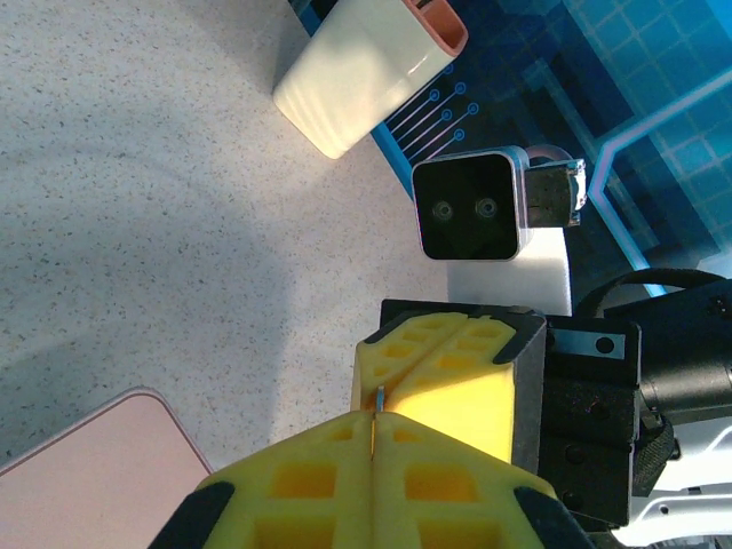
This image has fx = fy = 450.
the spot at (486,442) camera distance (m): 0.112
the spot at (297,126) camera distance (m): 0.563
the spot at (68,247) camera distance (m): 0.318
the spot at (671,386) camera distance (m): 0.195
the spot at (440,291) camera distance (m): 0.627
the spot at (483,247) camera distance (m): 0.175
